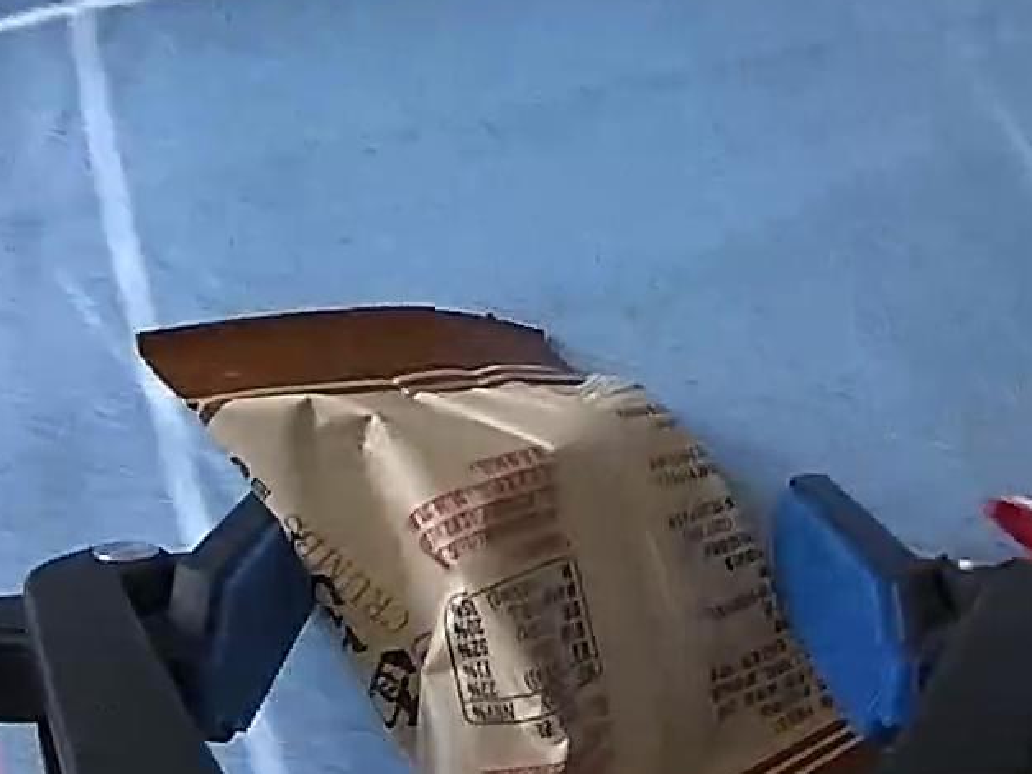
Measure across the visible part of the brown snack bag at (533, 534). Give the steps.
Actual size ≈ 4.6 cm
Edge pixels: (346, 650), (690, 437)
Size in the image = √((690 - 346)² + (650 - 437)²) = 405 px
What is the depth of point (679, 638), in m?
0.13
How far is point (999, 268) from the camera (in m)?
0.21
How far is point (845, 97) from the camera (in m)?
0.23
